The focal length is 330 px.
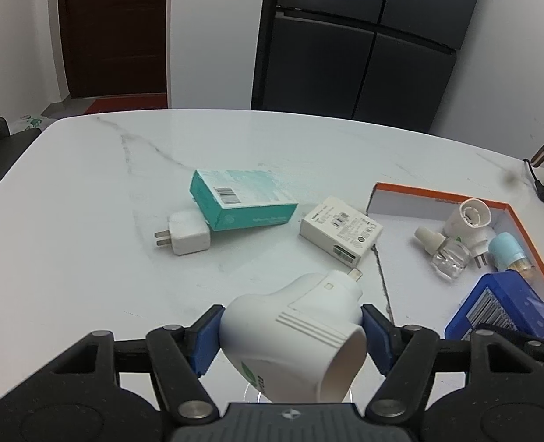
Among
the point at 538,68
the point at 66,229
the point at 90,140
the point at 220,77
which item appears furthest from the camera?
the point at 220,77

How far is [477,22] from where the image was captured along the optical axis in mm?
1015

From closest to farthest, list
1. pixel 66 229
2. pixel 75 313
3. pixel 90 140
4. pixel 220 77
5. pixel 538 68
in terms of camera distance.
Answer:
pixel 75 313 < pixel 66 229 < pixel 90 140 < pixel 538 68 < pixel 220 77

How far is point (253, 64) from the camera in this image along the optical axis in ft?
3.856

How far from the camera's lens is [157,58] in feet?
6.152

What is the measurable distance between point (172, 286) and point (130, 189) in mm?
162

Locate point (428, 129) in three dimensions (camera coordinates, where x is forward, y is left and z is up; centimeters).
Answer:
(141.3, -74.8, 45.5)

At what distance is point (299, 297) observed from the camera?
0.125 metres

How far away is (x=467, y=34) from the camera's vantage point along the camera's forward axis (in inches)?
43.44

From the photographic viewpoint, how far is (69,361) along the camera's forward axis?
0.244 feet

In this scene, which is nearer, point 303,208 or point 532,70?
point 303,208

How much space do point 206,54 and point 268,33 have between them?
0.251 metres

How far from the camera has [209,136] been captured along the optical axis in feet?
1.620

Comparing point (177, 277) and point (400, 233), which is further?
point (400, 233)

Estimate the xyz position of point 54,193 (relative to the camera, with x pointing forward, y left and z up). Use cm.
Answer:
(37.3, 29.6, 4.1)

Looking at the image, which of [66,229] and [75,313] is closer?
[75,313]

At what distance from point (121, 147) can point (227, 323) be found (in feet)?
1.389

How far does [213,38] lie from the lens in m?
1.084

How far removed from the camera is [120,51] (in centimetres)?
180.0

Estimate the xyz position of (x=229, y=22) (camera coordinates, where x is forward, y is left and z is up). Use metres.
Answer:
(1.044, 0.168, 0.730)

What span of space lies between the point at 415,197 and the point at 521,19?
42.64 inches

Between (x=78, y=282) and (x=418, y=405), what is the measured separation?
326 millimetres

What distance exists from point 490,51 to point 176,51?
4.089 feet
